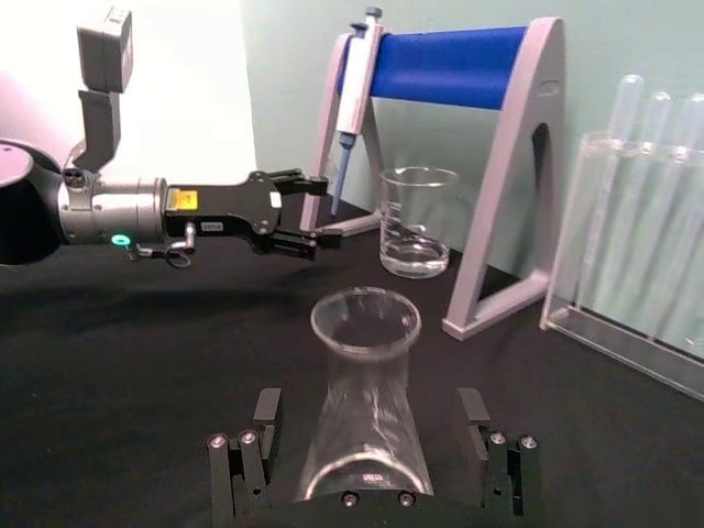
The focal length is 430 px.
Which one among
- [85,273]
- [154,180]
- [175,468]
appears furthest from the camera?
[85,273]

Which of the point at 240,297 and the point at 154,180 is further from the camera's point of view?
the point at 240,297

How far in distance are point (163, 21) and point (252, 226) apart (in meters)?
0.794

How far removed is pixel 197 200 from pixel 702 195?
414mm

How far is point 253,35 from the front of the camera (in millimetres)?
958

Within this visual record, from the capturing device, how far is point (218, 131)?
105.2 centimetres

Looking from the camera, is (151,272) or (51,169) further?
(151,272)

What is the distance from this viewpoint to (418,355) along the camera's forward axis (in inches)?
15.38

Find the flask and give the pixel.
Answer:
(363, 402)

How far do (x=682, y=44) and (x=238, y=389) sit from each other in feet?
1.474

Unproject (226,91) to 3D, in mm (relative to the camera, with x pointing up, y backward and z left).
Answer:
(410, -1025, 293)

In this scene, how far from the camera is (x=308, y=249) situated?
362 millimetres

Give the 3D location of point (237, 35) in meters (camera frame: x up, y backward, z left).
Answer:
(0.526, -0.989, 0.258)

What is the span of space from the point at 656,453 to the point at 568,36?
367mm

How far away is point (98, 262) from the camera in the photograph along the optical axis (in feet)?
1.853

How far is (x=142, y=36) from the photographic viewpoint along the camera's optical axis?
0.899 metres

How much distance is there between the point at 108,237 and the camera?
34.5 centimetres

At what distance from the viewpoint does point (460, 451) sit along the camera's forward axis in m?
0.294
